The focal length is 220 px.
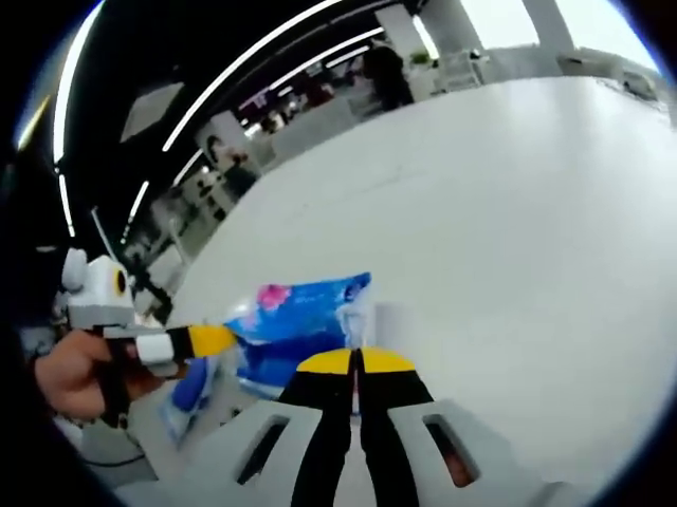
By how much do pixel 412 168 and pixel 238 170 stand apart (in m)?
3.540

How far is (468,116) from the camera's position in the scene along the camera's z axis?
400mm

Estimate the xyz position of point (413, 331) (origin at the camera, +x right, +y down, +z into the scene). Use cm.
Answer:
(4.9, 6.2, 15.7)

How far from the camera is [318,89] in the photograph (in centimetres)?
254.4

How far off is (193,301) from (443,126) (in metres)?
0.696

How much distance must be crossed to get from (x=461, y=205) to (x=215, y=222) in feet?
14.330

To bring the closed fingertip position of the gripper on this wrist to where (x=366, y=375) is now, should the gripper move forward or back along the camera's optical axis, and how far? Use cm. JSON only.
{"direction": "back", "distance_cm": 4.7}

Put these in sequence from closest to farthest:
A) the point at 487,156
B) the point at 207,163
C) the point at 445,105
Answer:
the point at 487,156, the point at 445,105, the point at 207,163

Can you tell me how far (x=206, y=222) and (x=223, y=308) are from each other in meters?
4.126

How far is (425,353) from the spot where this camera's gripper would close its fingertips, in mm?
48

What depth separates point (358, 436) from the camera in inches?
4.41

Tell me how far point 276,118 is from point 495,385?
3.559 m

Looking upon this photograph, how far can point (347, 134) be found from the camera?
30.70 inches

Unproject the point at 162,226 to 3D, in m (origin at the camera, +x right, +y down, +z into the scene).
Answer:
(-3.557, -0.421, 3.195)

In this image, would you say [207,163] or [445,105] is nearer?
[445,105]

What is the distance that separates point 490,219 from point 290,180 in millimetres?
620

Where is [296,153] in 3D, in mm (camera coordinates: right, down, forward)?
(-259, -476, 1036)

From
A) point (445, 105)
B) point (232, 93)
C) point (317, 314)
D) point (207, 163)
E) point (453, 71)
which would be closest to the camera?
point (317, 314)

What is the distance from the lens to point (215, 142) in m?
2.768

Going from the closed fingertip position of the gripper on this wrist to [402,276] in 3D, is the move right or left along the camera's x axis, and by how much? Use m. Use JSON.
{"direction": "right", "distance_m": 0.038}

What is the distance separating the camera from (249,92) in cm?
267.4

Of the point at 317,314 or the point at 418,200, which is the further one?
the point at 418,200

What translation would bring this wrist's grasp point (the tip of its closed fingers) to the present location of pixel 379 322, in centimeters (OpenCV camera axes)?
(1.4, 0.6, 5.0)

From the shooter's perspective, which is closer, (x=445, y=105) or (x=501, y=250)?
(x=501, y=250)

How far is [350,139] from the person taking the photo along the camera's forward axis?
690mm

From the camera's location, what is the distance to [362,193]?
14.01 inches

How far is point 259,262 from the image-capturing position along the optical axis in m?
0.366
